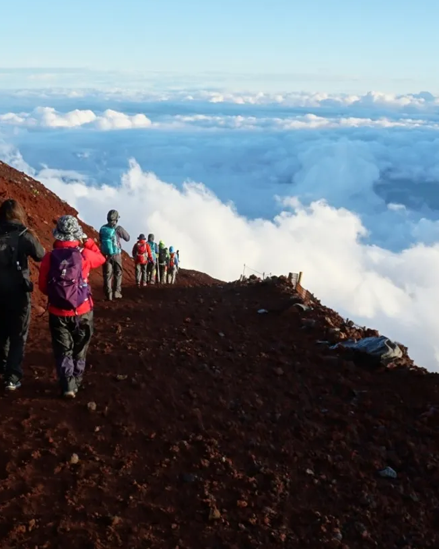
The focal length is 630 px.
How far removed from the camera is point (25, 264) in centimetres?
735

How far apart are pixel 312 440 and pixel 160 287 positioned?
9541 mm

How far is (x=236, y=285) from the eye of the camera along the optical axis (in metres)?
16.3

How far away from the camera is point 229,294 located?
14.7 meters

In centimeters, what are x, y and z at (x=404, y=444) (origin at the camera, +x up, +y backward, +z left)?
(-194, -718, -211)

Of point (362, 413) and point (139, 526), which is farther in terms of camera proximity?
point (362, 413)

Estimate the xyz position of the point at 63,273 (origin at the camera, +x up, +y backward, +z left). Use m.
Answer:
(0.01, -7.04, 1.77)

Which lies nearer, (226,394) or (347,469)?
(347,469)

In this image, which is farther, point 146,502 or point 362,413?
point 362,413

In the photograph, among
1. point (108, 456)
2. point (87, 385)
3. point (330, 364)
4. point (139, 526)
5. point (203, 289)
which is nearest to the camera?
point (139, 526)

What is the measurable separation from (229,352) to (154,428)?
3.29 m

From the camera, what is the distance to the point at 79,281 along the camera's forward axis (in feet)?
23.4

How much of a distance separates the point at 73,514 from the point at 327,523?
218cm

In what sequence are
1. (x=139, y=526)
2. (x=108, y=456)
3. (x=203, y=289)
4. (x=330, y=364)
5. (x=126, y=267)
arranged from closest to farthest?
(x=139, y=526) < (x=108, y=456) < (x=330, y=364) < (x=203, y=289) < (x=126, y=267)

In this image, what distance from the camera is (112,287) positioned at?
14.1 m

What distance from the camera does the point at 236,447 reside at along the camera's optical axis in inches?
263

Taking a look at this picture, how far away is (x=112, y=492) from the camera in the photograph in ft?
18.0

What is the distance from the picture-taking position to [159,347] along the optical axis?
993 centimetres

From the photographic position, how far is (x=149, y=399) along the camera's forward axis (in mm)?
7673

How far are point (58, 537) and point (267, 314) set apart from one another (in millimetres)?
7999

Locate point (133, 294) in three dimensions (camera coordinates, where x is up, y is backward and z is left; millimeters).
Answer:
(-483, -15146, 2092)

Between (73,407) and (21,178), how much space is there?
61.2 ft

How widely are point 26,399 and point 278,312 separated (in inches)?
241
